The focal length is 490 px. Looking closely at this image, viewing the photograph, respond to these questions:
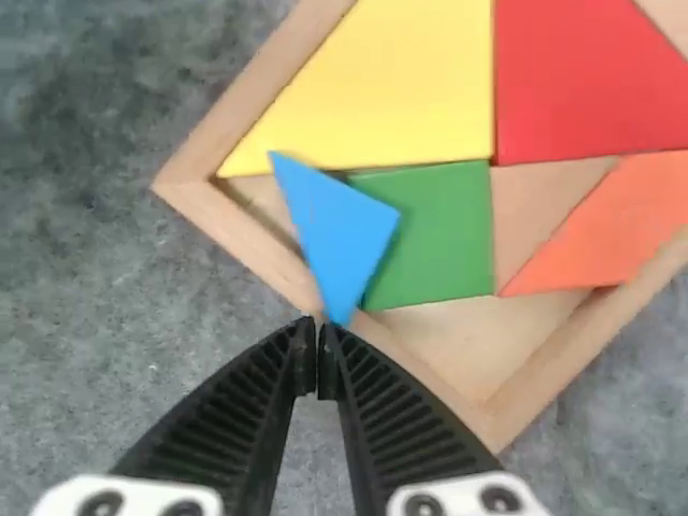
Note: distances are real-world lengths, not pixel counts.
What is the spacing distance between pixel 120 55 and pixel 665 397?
191mm

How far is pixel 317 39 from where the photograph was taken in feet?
0.41

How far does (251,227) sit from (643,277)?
0.364 ft

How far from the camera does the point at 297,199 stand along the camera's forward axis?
129mm

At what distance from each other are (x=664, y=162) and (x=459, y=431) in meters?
0.10

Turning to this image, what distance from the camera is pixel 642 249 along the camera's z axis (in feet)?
0.45

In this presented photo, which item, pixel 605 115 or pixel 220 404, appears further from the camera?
pixel 605 115

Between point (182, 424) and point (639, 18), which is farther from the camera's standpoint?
point (639, 18)

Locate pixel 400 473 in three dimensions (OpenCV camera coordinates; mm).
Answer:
(10, 36, 81)

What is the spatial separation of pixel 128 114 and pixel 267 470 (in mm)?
97

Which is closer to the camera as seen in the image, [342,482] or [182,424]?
[182,424]

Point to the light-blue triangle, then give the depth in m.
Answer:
(335,230), 0.130 m

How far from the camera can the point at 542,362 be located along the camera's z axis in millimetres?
143

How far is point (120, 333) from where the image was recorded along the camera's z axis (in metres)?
0.14

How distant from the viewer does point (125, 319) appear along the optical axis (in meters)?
0.14

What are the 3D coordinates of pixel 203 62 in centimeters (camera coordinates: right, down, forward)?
(-3.6, -5.0, 13.0)

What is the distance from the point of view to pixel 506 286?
0.451 feet

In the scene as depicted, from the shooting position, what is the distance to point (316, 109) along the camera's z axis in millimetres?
128
